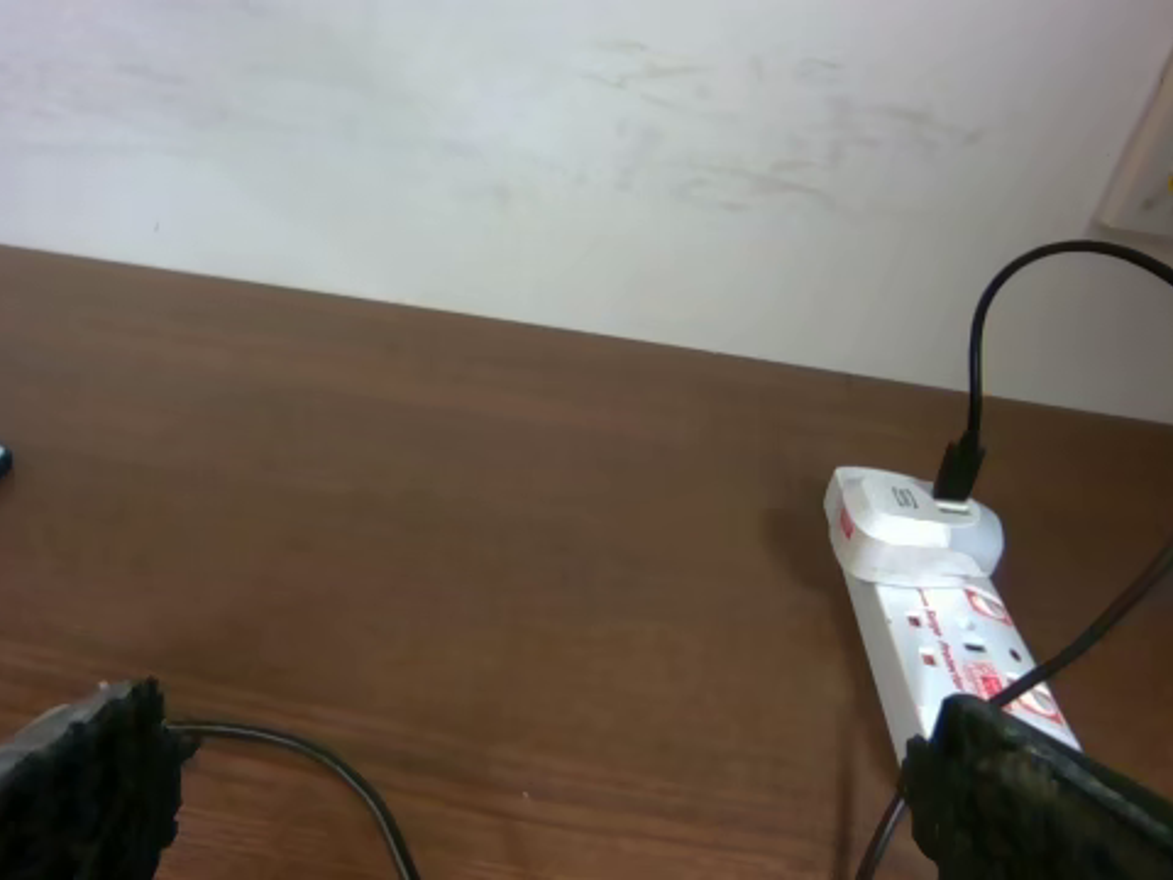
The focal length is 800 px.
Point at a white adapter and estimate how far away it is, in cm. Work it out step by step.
Position in the image: (917, 548)
Edges: (859, 617), (988, 577)
Size in the image = √((988 − 859)² + (617 − 577)²) = 135 px
True size ≈ 6.4 cm
Depth = focal length × true size ÷ size in the image = 800 × 6.4 ÷ 135 = 37.9 cm
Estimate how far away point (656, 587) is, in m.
0.376
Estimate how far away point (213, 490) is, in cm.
39.9
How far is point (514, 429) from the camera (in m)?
0.487
